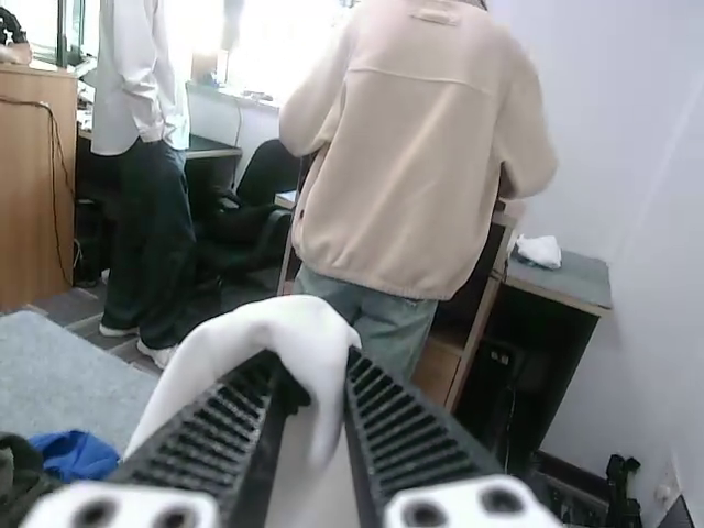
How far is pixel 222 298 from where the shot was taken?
2.13 metres

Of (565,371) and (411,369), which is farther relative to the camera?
(565,371)

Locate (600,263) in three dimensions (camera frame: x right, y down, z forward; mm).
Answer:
(809, 16, 1604)

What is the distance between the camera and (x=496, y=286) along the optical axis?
1.25 metres

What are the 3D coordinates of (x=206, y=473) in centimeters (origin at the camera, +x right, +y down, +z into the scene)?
(-2.3, 3.6, 8.3)

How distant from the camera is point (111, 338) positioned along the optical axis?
6.428 ft

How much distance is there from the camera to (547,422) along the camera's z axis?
1.64m

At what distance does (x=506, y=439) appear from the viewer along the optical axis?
1.69 meters

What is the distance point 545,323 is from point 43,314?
1.91 m

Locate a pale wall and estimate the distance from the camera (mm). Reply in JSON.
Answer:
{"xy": [627, 144], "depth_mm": 1489}

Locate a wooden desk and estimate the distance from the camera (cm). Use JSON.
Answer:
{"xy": [33, 187], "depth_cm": 194.4}

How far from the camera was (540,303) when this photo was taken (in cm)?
152.5

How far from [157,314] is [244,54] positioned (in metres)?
1.31

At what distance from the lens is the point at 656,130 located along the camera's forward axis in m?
1.45

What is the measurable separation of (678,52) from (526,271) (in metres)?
0.74

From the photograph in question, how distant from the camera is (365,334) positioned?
1.12m

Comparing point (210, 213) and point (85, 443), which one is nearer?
point (85, 443)

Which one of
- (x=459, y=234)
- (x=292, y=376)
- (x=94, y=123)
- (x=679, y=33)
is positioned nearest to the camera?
(x=292, y=376)

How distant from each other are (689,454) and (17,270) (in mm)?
2338
